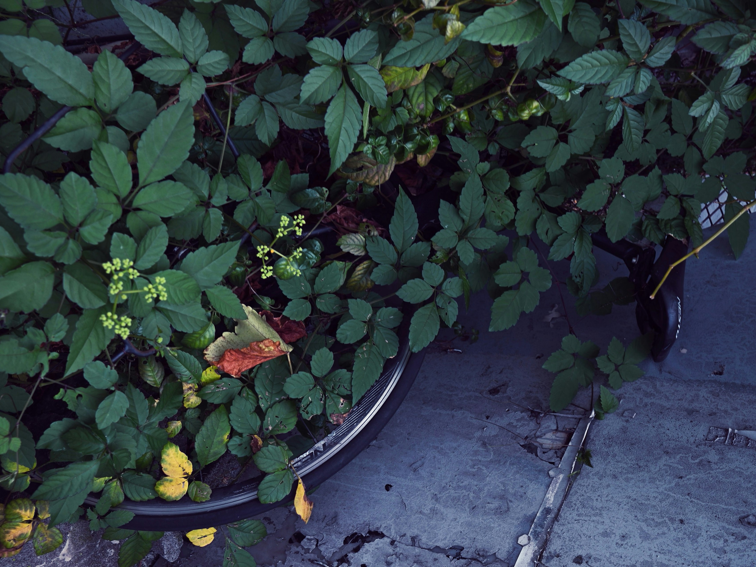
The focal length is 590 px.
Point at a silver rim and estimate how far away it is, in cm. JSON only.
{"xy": [299, 461], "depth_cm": 64.9}
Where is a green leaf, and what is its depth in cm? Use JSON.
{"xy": [343, 126], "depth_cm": 47.9}
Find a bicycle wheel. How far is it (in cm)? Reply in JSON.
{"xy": [303, 464], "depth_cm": 65.1}
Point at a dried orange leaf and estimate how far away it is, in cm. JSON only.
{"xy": [246, 345], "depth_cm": 57.6}
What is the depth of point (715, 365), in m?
0.758
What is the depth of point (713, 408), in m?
0.730
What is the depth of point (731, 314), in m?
0.786
